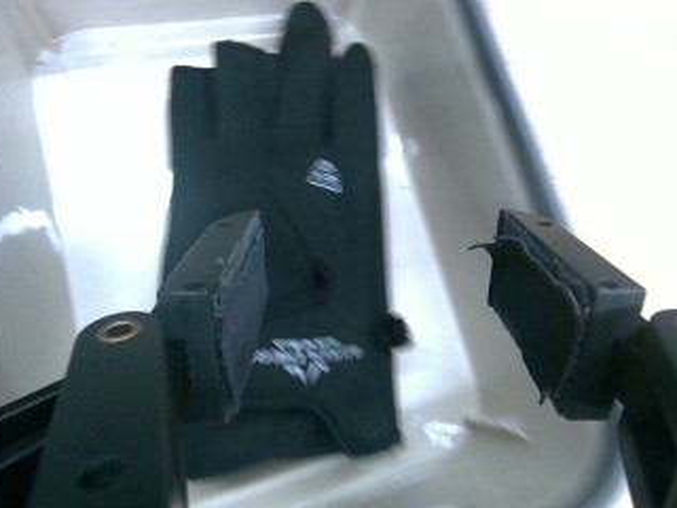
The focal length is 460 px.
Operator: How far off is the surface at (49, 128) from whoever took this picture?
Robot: 225 mm
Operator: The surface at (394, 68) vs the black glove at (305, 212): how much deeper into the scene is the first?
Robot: 35 mm
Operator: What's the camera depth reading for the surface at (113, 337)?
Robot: 74 mm
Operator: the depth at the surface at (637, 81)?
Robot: 312 mm
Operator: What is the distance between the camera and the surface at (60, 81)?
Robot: 232 mm
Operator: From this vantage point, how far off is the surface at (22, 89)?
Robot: 221 mm
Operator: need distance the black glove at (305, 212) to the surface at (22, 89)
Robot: 147 mm
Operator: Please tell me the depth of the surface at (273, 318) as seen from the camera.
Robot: 217 mm
